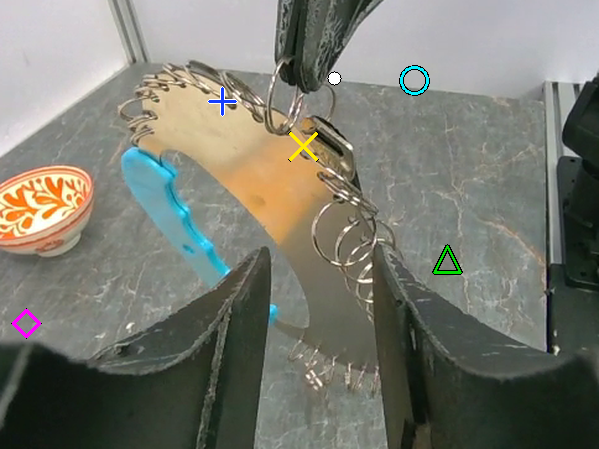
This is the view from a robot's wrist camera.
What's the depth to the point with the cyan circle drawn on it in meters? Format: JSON {"answer_m": 0.772}
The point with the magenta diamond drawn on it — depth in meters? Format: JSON {"answer_m": 0.463}
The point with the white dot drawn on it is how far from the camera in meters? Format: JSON {"answer_m": 0.816}
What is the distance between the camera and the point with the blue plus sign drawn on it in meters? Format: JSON {"answer_m": 0.152}
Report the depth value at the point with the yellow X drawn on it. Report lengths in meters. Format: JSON {"answer_m": 0.152}
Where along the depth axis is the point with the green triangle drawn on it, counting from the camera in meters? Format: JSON {"answer_m": 0.470}
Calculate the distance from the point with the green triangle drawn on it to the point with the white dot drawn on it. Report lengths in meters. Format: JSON {"answer_m": 0.456}
